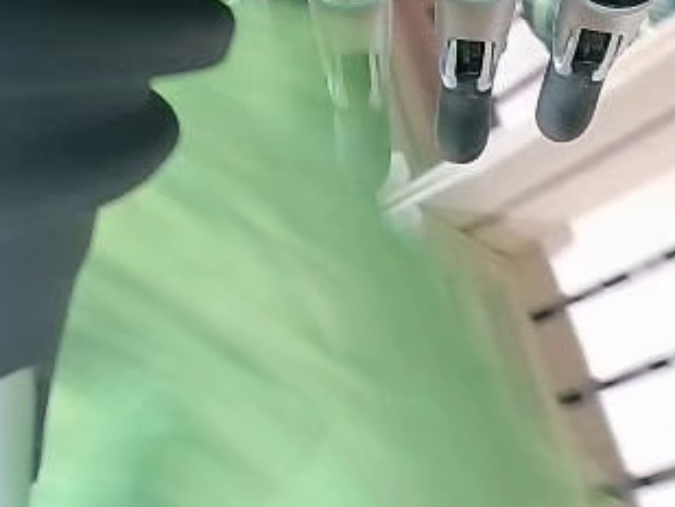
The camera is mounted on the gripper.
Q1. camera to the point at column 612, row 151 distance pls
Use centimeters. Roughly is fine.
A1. 42 centimeters

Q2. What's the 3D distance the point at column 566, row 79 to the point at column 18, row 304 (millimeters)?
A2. 133 millimeters

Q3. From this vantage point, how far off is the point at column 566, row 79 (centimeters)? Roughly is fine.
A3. 16 centimeters

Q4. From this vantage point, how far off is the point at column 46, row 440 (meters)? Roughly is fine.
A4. 0.15 meters

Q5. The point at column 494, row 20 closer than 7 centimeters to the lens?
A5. no

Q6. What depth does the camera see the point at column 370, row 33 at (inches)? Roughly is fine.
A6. 6 inches

